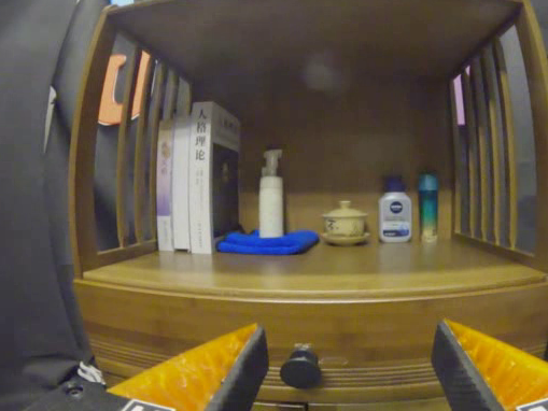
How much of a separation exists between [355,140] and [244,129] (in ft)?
0.727

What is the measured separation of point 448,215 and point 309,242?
281 mm

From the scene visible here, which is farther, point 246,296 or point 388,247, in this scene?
point 388,247

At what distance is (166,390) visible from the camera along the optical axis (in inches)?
3.73

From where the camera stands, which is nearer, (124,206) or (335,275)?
(335,275)

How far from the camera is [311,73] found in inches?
24.34

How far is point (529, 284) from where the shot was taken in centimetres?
27.4

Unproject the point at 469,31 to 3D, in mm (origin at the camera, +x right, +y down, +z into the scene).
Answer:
(267, -291, 379)

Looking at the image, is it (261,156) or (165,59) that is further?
(261,156)

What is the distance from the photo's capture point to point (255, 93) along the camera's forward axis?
0.675 meters

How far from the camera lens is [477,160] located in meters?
0.476

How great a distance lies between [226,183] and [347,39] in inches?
13.52

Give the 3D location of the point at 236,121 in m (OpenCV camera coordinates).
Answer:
(-0.078, -0.185, 0.655)

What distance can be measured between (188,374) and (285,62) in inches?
23.08

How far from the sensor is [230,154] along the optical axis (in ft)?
2.058

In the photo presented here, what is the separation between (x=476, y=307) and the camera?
0.278 m

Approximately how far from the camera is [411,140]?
621 mm

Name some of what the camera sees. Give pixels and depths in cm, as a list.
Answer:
- blue cloth [268,242]: 52.6 cm
- dark round knob [301,367]: 26.7 cm
- white pump bottle [272,196]: 62.8 cm
- small lidded pot [345,222]: 57.4 cm
- wooden cabinet [320,316]: 30.6 cm
- countertop stand books [196,175]: 53.2 cm
